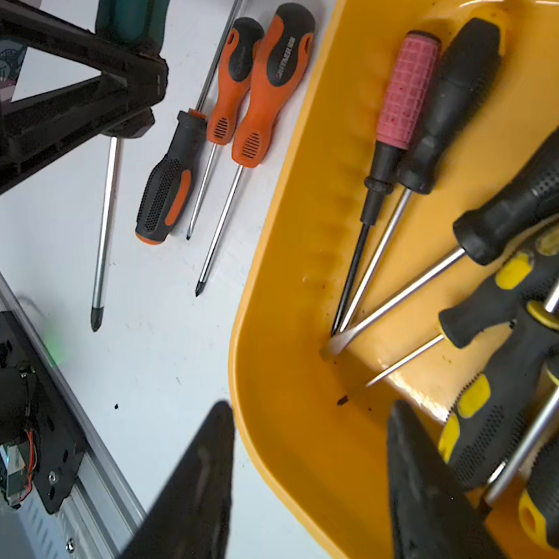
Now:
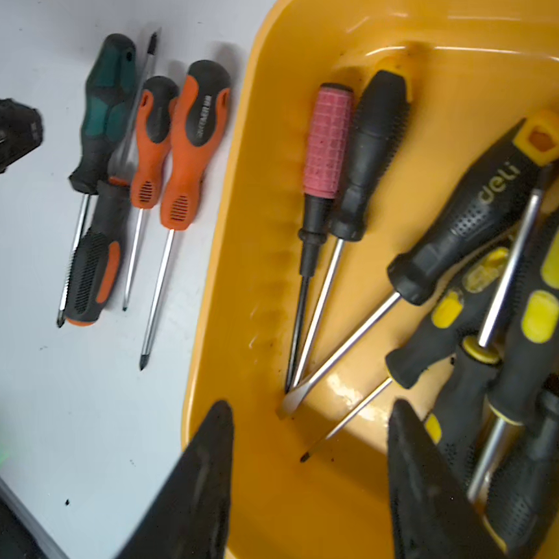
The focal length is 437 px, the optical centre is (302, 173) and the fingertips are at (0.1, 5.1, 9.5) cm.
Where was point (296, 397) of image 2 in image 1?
[341, 342]
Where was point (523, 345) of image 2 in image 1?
out of view
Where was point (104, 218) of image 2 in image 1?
[180, 146]
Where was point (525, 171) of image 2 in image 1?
out of view
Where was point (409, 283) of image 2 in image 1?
[476, 239]
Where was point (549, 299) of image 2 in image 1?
out of view
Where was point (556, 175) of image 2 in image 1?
out of view
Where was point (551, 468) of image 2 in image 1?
out of view
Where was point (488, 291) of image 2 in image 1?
out of view
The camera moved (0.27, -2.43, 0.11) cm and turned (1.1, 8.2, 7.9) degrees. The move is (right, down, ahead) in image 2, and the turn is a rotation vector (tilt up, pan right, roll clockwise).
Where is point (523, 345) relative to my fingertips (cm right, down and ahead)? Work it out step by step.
Match in image 1: out of view, so can't triangulate
Estimated depth ≈ 16.3 cm
Right of the camera ≈ 8.3 cm
Down from the camera ≈ 6.0 cm
Offset = (right, down, depth) − fingertips = (8.3, 6.0, 16.3) − (0.1, 5.1, 9.5) = (8.2, 0.9, 6.8) cm
Is that point where the fingertips would close? no
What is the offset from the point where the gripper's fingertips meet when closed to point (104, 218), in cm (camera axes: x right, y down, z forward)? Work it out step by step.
Match in image 1: (180, 146)
Lens distortion: small, but non-square pixels can throw off triangulation
Estimated depth ≈ 29.2 cm
Right of the camera ≈ -13.3 cm
Down from the camera ≈ 2.8 cm
Offset = (right, down, depth) − fingertips = (-13.3, 2.8, 29.2) − (0.1, 5.1, 9.5) = (-13.4, -2.3, 19.7) cm
Is that point where the fingertips would close? no
